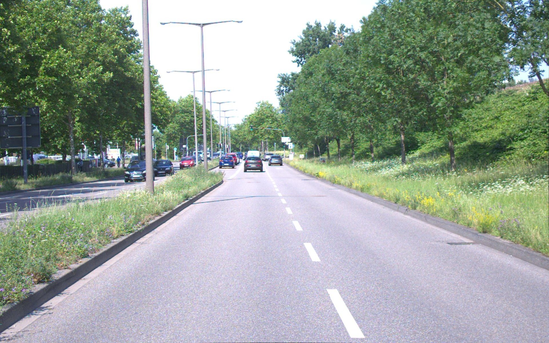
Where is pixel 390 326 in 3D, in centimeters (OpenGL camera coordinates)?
(105, -140, -868)

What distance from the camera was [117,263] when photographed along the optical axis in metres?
13.6

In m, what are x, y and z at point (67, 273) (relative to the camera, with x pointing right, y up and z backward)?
(-2.37, -1.21, -11.33)

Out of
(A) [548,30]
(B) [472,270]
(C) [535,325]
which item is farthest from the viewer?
(A) [548,30]

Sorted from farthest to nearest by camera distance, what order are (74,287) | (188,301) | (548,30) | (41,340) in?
(548,30)
(74,287)
(188,301)
(41,340)

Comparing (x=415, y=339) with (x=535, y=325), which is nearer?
(x=415, y=339)

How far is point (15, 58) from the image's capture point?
40.7 m

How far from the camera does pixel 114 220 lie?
18266mm

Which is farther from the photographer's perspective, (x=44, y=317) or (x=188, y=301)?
(x=188, y=301)

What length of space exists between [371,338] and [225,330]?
127 centimetres

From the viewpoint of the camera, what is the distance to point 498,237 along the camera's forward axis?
1651 cm

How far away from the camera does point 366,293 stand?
1076 centimetres

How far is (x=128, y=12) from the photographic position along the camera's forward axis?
79551 mm

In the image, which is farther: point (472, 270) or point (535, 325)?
point (472, 270)

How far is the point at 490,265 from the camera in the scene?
13.8 meters

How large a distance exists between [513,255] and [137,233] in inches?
248

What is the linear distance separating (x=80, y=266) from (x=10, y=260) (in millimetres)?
1829

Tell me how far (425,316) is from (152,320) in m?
2.59

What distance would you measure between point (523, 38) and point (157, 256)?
48.8 ft

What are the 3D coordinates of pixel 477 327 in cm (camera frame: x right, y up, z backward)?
(182, -141, -867)

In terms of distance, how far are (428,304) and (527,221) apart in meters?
7.18

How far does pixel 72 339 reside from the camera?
818cm

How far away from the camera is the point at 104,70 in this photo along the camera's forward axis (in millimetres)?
75621
